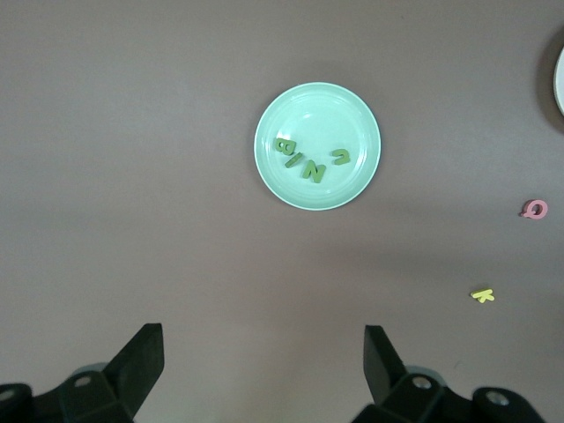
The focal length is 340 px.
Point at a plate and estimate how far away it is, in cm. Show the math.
Position in the image: (320, 121)
Edge pixels: (317, 82), (317, 210)
Size in the image = 210 - 82 = 128 px
Real size: about 20.1 cm
Depth = focal length * real size / size in the image = 340 * 20.1 / 128 = 53.4 cm
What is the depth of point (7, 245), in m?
0.623
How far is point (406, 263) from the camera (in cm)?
59.3
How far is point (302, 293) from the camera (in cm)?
61.2
